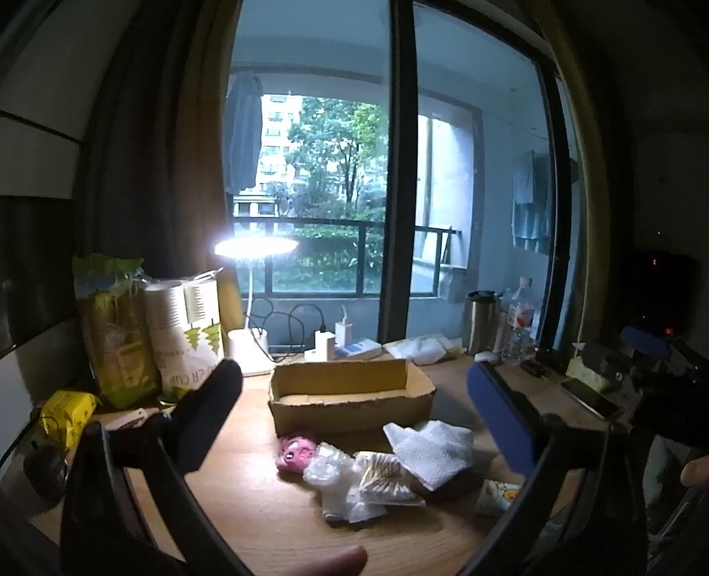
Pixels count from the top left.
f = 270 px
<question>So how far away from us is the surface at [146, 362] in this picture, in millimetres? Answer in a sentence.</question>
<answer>Looking through the camera, the surface at [146, 362] is about 366 millimetres away.</answer>
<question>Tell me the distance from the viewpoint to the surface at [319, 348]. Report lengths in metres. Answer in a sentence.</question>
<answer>The surface at [319, 348] is at a depth of 0.595 metres.</answer>
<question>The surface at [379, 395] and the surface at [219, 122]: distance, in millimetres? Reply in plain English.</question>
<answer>Straight-line distance, the surface at [379, 395] to the surface at [219, 122]: 652 millimetres.</answer>
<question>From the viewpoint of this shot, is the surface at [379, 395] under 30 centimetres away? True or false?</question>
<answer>False</answer>
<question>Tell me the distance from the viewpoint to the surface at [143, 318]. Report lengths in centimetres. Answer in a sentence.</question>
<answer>The z-distance from the camera to the surface at [143, 318] is 35.9 centimetres.</answer>
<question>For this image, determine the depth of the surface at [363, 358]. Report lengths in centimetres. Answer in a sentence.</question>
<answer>The z-distance from the camera to the surface at [363, 358] is 65.0 centimetres.</answer>
